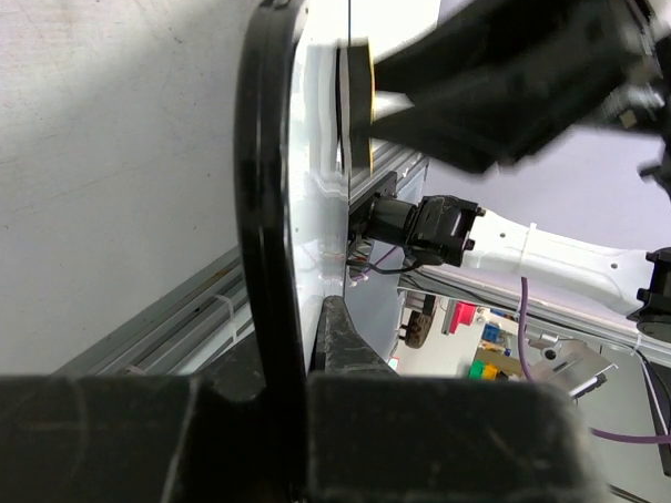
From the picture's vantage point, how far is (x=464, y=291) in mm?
901

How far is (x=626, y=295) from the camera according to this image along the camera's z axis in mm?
470

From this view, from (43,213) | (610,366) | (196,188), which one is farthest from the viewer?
(610,366)

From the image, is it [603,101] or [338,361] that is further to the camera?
[603,101]

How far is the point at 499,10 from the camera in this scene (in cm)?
21.2

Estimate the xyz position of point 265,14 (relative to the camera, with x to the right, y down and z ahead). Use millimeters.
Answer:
(-11, -36, 66)

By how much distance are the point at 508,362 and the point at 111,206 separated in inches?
125.79

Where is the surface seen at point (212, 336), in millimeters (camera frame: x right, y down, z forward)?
(-103, 71, 361)

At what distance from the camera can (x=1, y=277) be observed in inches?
7.59

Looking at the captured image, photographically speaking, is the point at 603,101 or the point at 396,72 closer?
the point at 603,101

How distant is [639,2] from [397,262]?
650mm

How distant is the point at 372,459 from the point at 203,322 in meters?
0.340

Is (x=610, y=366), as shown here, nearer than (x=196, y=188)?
No

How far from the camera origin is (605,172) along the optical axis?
27.96 inches

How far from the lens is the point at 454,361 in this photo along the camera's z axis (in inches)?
119.29

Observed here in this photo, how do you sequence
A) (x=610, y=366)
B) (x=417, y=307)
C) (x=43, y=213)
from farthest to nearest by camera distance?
1. (x=417, y=307)
2. (x=610, y=366)
3. (x=43, y=213)

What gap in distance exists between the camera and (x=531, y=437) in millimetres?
32

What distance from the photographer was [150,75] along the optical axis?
0.234 metres

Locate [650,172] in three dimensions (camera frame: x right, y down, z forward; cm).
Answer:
(20.5, -5.2, 28.5)

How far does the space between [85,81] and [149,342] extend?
17.2cm

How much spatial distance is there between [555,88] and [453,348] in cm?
306.4

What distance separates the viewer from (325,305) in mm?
130

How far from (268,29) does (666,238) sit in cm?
83.9
